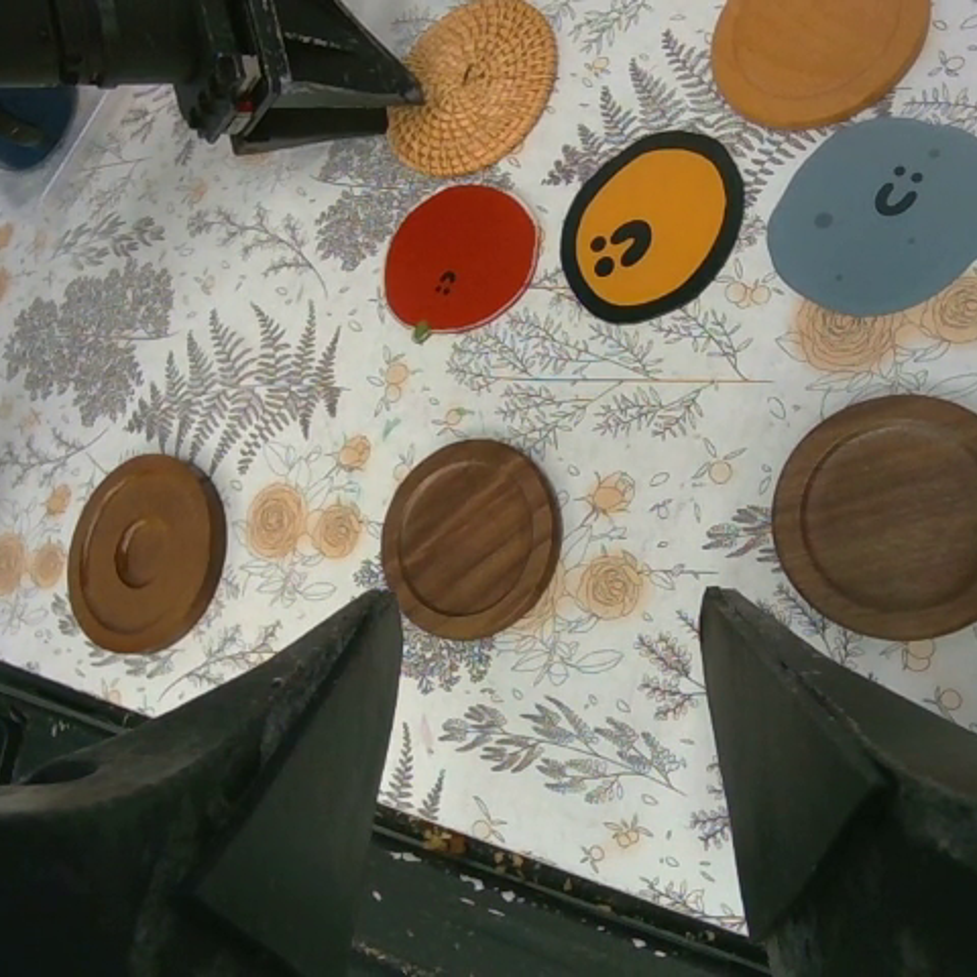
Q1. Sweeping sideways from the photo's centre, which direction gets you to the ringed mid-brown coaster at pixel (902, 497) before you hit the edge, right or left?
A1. Right.

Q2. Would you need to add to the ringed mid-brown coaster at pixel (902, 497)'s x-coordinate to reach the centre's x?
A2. No.

